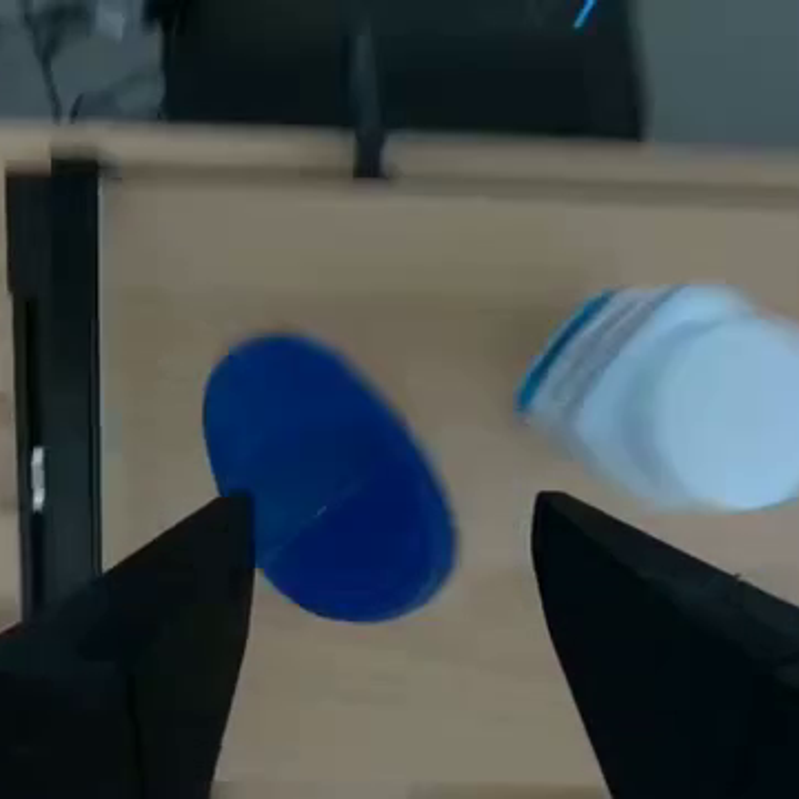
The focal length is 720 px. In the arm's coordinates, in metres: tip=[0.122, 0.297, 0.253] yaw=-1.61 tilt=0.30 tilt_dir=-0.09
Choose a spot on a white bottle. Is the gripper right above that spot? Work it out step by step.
White bottle: pixel (686, 389)
Going straight down, the gripper lands at: (368, 449)
Error right in the image ~ 0.059 m
Error up in the image ~ 0.021 m
Image right, in the arm's axes = (cos(yaw), sin(yaw)) = (cos(-1.61), sin(-1.61)) = (-0.039, -0.999)
Image up, in the arm's axes = (-sin(yaw), cos(yaw)) = (0.999, -0.039)
Move = error right * image right + error up * image up = 0.059 * (-0.039, -0.999) + 0.021 * (0.999, -0.039) = (0.019, -0.060) m
Target = tip + move = (0.122, 0.297) + (0.019, -0.060) = (0.141, 0.237) m
Length of the move = sqrt(0.019**2 + (-0.060)**2) = 0.063 m
Lined up (within 0.02 m)? 0.063 >= 0.02, so no
